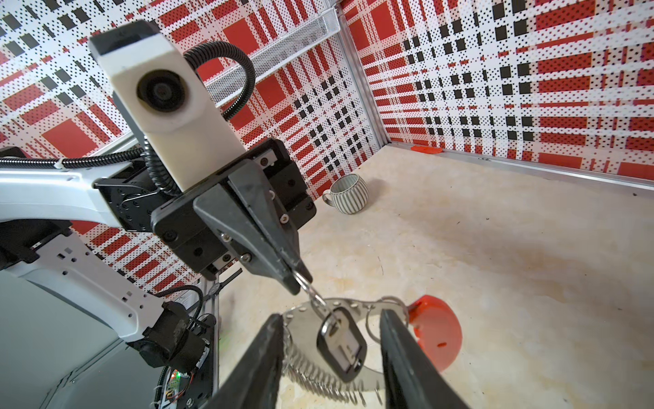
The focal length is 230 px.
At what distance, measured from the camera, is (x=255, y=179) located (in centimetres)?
14.3

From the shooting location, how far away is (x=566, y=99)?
0.394 m

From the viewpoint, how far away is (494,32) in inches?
16.49

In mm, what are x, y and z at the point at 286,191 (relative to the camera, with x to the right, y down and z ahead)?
(-36, -6, 187)

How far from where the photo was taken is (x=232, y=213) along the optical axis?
0.130m

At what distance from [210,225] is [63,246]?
37.8 centimetres

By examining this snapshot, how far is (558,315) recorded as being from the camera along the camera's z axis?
11.00 inches

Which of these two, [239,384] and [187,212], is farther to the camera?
[187,212]

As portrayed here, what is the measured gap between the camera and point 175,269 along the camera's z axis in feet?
2.388

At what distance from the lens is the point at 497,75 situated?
46.1 centimetres

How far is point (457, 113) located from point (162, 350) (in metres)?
0.799

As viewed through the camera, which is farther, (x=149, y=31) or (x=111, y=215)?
(x=111, y=215)

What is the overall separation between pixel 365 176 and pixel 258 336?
0.692 m

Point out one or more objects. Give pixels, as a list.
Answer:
- red segment [435,332]

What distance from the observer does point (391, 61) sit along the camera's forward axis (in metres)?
0.654

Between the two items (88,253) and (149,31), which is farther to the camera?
(88,253)

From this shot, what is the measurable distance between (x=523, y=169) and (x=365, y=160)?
512 mm

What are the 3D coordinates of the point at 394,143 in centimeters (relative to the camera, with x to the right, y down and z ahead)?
(23.6, -19.4, 84.8)
